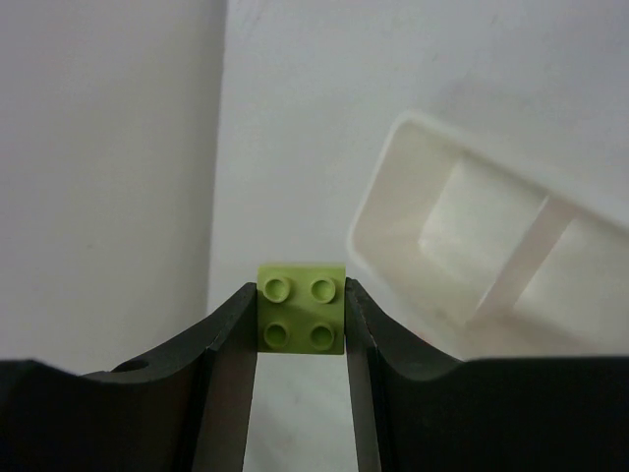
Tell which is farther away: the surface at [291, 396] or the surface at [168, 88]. surface at [168, 88]
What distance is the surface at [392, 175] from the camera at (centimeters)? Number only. 23.7
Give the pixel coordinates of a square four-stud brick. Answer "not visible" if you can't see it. [301, 323]
